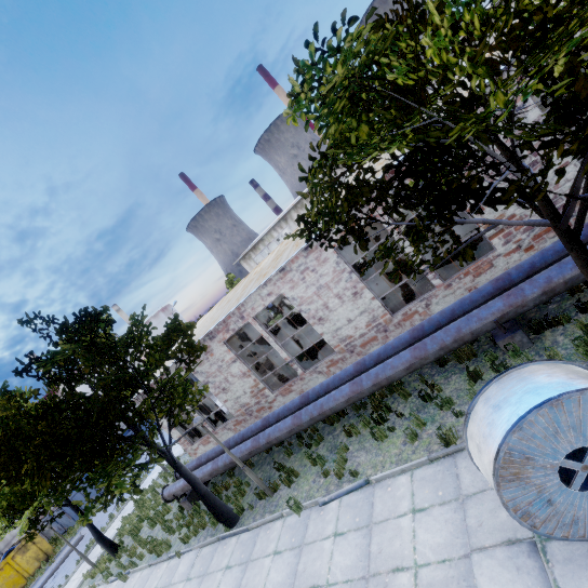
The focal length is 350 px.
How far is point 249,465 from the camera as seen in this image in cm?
1315

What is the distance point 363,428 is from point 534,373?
6.26 m

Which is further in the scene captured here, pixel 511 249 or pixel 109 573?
pixel 109 573

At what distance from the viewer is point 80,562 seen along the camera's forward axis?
61.8 ft

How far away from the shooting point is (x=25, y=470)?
7566 millimetres

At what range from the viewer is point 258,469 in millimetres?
12668

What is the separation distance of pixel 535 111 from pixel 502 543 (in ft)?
31.7

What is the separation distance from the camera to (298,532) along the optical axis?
8365 millimetres

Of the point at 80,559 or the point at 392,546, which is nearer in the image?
the point at 392,546

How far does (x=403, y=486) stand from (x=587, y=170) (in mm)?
6511

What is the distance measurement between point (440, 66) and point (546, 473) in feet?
15.8

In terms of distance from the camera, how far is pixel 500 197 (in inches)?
181

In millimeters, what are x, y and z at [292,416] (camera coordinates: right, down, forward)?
(-74, 3972, 10963)

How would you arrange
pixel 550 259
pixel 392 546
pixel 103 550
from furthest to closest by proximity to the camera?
1. pixel 103 550
2. pixel 550 259
3. pixel 392 546

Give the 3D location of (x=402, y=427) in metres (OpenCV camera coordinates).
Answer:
(2.52, 3.14, 8.08)

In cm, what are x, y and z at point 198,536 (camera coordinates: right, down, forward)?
(-341, 864, 1177)

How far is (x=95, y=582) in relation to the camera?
15.1 metres

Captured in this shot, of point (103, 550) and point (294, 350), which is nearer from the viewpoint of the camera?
point (294, 350)

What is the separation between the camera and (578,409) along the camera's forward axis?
405 cm

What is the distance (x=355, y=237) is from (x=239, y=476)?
1113cm

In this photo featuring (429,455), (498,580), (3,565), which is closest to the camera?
(498,580)

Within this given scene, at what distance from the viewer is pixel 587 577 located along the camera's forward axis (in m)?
4.21

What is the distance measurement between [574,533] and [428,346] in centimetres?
468
